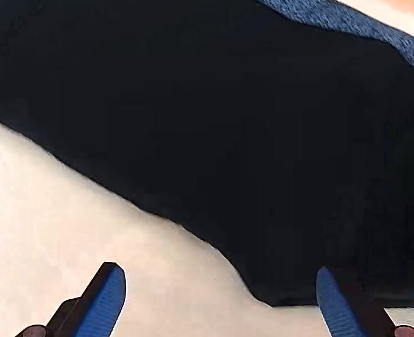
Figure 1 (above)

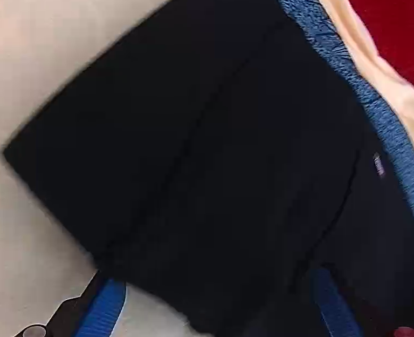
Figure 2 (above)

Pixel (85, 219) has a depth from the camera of 114mm.
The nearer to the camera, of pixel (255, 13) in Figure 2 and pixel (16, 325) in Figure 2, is pixel (16, 325) in Figure 2.
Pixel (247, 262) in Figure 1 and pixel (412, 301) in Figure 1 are 116mm apart.
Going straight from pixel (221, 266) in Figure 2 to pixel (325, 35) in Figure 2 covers 134mm.
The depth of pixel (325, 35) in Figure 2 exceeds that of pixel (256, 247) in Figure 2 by 26mm.
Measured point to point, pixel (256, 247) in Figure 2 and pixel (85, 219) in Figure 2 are 73mm apart.
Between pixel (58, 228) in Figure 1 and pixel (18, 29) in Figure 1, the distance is 133mm.
